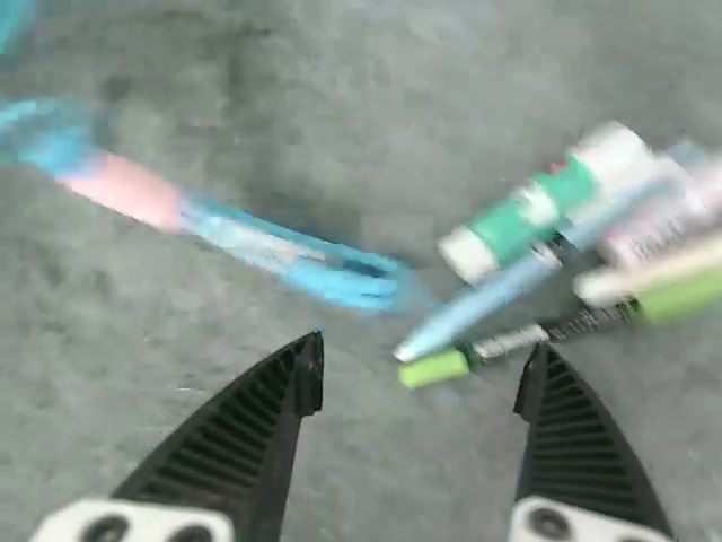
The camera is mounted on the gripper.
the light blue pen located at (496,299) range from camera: 19.9 cm.
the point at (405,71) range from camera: 19.4 cm.
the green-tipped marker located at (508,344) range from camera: 21.1 cm.
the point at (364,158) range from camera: 19.7 cm.
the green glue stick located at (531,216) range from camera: 19.2 cm.
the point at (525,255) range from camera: 19.3 cm.
